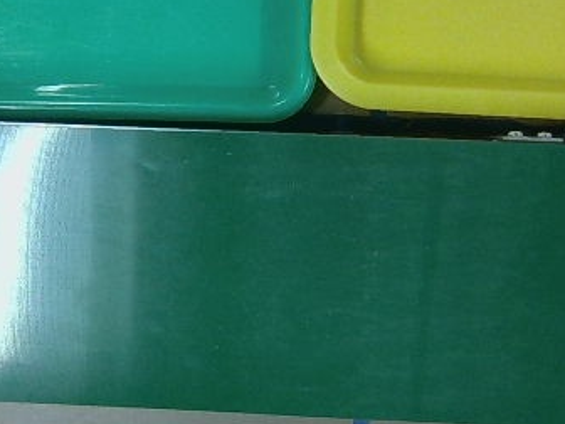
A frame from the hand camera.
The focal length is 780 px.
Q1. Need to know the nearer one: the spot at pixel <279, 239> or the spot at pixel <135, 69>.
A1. the spot at pixel <279, 239>

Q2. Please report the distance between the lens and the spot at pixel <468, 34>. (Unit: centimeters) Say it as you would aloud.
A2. forty-six centimetres

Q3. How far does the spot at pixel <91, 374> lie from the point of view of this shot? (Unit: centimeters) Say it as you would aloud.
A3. forty-two centimetres

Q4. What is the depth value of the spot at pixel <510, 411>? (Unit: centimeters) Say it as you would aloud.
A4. forty-one centimetres

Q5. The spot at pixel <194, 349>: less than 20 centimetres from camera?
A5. no

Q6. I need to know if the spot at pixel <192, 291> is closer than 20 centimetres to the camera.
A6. no

